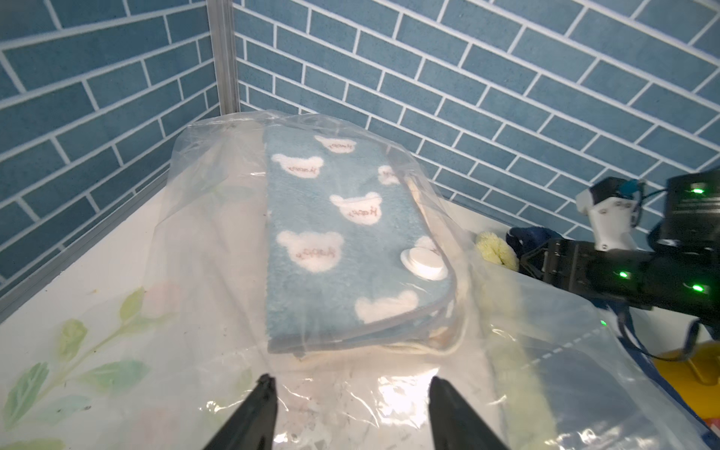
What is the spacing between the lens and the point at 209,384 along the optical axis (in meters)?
0.261

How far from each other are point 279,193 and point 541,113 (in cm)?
47.3

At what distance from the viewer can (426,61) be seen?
439mm

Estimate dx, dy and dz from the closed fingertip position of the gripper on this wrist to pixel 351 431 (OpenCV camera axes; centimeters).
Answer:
(-0.1, 13.8, 17.2)

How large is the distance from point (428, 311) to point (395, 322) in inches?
1.78

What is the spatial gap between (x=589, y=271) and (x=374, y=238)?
0.272 m

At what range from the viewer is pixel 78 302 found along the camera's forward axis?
10.80 inches

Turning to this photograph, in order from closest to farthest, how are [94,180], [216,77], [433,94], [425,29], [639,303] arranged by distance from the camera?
[639,303]
[94,180]
[425,29]
[433,94]
[216,77]

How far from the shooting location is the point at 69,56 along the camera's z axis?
0.919ft

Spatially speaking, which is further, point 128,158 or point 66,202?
point 128,158

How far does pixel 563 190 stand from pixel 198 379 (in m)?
0.695

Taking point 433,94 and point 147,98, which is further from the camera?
point 433,94

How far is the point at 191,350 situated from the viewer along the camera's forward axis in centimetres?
27.5

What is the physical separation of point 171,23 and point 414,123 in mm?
430

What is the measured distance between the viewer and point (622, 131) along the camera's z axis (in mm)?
435

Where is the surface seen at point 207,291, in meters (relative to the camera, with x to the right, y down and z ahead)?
(-0.181, 0.058, 0.316)

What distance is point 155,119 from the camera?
16.13 inches

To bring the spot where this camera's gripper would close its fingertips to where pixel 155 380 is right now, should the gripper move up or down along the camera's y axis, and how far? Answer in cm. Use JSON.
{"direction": "down", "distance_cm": 8.0}

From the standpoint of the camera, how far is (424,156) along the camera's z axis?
1.806ft

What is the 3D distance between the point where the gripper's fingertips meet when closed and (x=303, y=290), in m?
0.160

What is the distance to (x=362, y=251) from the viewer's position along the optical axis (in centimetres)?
29.6

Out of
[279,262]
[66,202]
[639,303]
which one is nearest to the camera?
[279,262]

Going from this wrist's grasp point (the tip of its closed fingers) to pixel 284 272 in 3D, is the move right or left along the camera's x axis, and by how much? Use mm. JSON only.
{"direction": "left", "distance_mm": 68}

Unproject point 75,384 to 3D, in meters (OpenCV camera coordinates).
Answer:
(-0.259, 0.125, 0.235)

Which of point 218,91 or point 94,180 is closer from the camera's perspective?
point 94,180

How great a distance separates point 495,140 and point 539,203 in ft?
0.588

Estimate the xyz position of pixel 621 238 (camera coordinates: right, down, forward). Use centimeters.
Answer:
(33.1, -0.4, 30.9)
